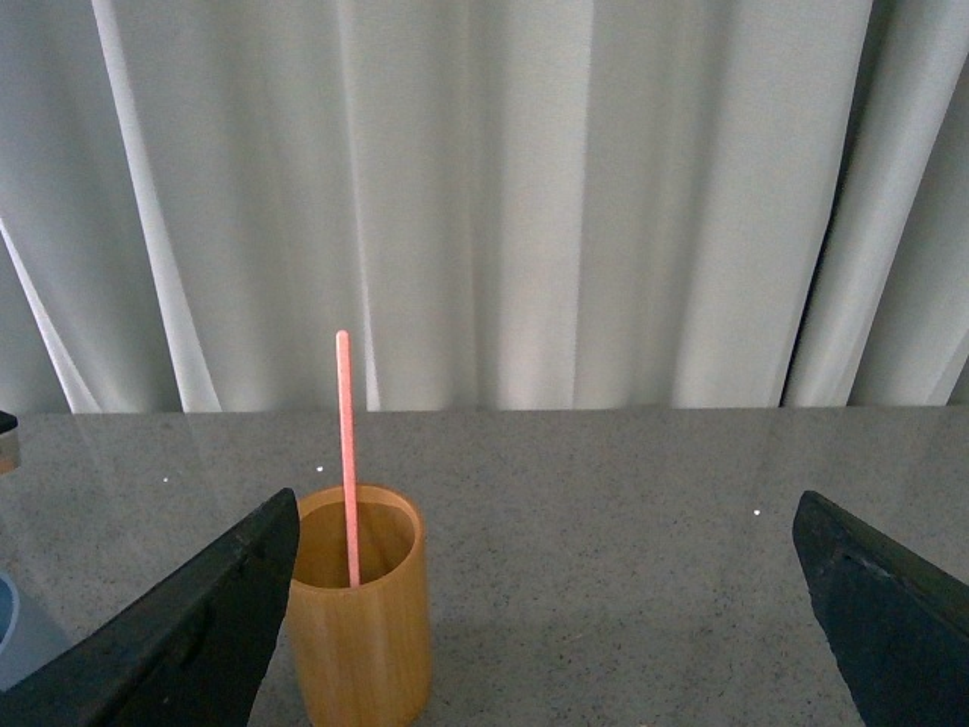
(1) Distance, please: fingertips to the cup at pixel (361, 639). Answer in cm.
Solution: approximately 23.7 cm
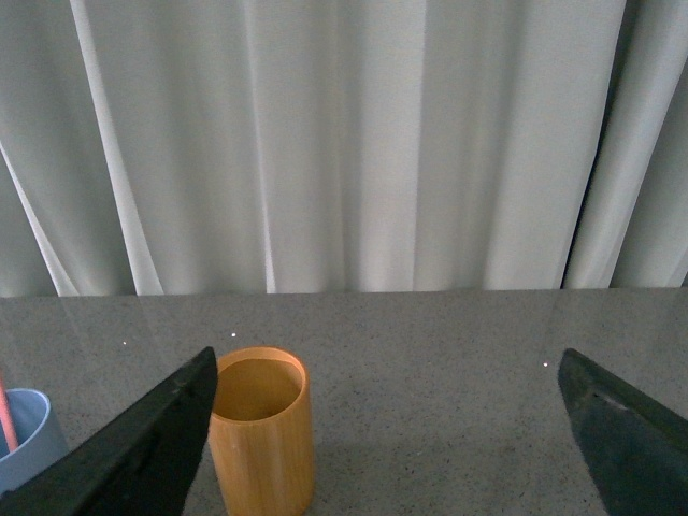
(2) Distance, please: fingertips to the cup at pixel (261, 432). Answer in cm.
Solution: approximately 21.6 cm
